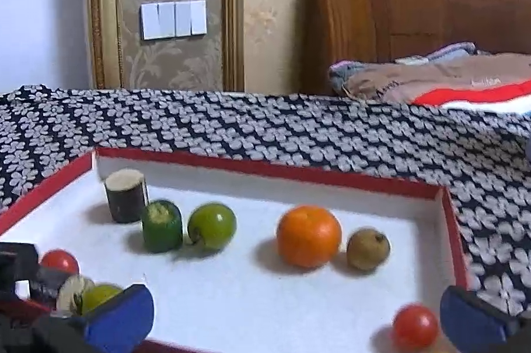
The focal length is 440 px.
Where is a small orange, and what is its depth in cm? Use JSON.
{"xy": [307, 230], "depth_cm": 27.8}
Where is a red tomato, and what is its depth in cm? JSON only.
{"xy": [414, 329], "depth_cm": 21.7}
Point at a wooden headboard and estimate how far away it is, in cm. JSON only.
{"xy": [382, 4], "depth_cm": 131.5}
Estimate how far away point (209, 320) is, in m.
0.243
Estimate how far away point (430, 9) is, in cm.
144.8
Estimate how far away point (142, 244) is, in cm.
30.6
